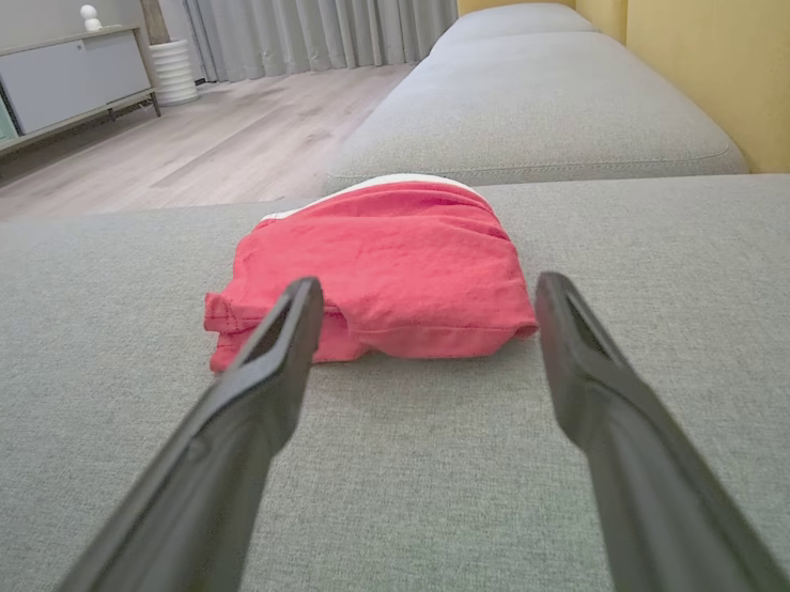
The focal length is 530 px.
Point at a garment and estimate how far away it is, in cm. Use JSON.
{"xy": [404, 246], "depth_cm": 28.6}
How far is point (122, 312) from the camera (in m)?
0.344
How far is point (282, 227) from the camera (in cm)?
32.8
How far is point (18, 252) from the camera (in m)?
0.475
